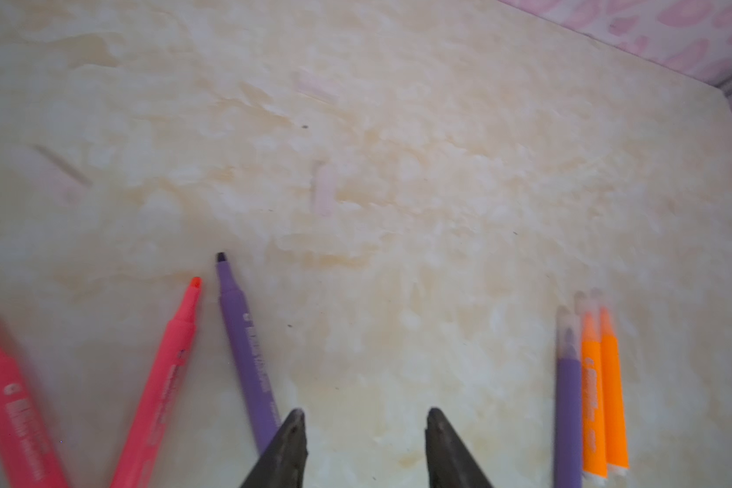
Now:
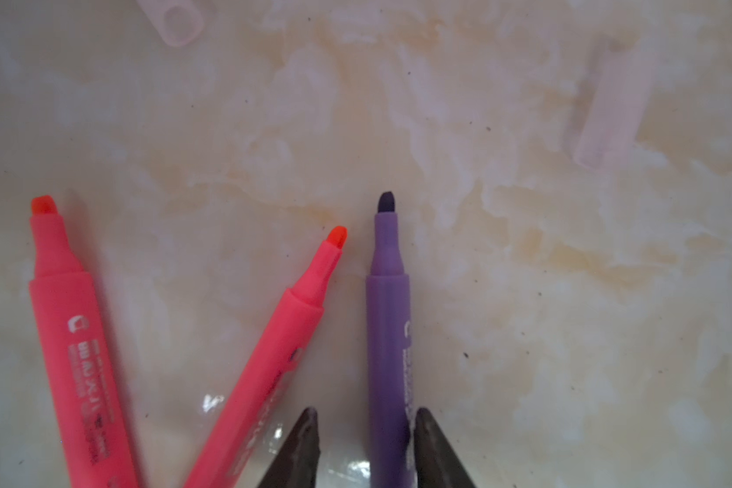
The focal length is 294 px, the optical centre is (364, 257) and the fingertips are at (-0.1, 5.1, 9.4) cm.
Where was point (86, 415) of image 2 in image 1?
[26, 448]
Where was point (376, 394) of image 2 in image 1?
[238, 362]
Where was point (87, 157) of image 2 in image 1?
[3, 283]
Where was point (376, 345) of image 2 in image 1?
[231, 331]
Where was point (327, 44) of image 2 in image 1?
[169, 188]
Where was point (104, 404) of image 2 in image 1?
[37, 441]
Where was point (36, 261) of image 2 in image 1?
out of view
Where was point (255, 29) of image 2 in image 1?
[122, 188]
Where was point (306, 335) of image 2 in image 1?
[188, 341]
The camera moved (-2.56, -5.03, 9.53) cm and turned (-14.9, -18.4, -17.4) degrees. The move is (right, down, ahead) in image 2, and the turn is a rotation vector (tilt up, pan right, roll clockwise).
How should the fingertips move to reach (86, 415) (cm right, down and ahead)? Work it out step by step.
Same point in image 1: (26, 448)
Lens distortion: small
With the camera's turn undone = (26, 448) rotated by (14.9, 18.4, 17.4) degrees = (186, 260)
Disparity in y = 260 - 415 = -155 px
Pixels from centre = 260 - 257 = 3 px
Depth = (focal length * move down - pixels from centre * move ahead) / disparity = (294 * (-5.03) - 3 * 9.53) / (-155) = (-1478.82 - 28.59) / (-155) = -1507.41 / (-155) = 9.7 cm
Right of the camera ~ -9.2 cm
Down from the camera ~ 4.9 cm
From the fingertips = (right, down, depth) - fingertips = (-9.2, 4.9, 9.7) - (-0.1, 5.1, 9.4) = (-9.1, -0.2, 0.3) cm
Would the fingertips close on that exact spot? no
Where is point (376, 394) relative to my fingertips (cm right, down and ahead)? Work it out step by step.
Same point in image 1: (238, 362)
Lens distortion: small
With the camera's turn undone = (238, 362) rotated by (14.9, 18.4, 17.4) degrees = (330, 253)
Disparity in y = 253 - 394 = -141 px
Pixels from centre = 253 - 257 = -4 px
Depth = (focal length * move down - pixels from centre * move ahead) / disparity = (294 * (-5.03) - (-4) * 9.53) / (-141) = (-1478.82 - (-38.12)) / (-141) = -1440.7 / (-141) = 10.2 cm
Right of the camera ~ 0.4 cm
Down from the camera ~ 4.4 cm
From the fingertips = (right, down, depth) - fingertips = (0.4, 4.4, 10.2) - (-0.1, 5.1, 9.4) = (0.5, -0.7, 0.8) cm
Would the fingertips close on that exact spot? maybe
